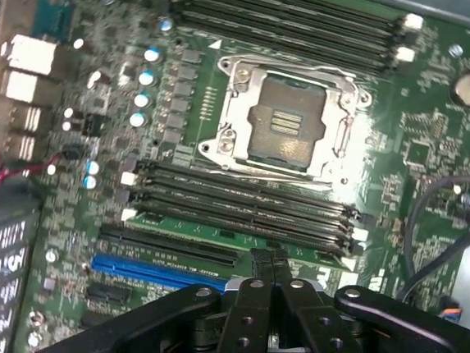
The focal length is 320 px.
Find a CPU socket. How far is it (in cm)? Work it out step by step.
Location: (284, 125)
Edge pixels: (223, 107), (349, 132)
Apparent size = √((349 − 223)² + (132 − 107)²) = 128 px
Actual size ≈ 8.3 cm
Distance from the camera = focal length × actual size / apparent size = 320 × 8.3 / 128 = 20.8 cm
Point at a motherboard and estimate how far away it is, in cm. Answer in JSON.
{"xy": [421, 164], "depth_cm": 21.8}
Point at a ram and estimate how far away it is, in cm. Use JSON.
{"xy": [234, 235], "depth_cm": 20.6}
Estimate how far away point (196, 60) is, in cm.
20.2
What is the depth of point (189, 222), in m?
0.208
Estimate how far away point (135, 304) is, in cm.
21.6
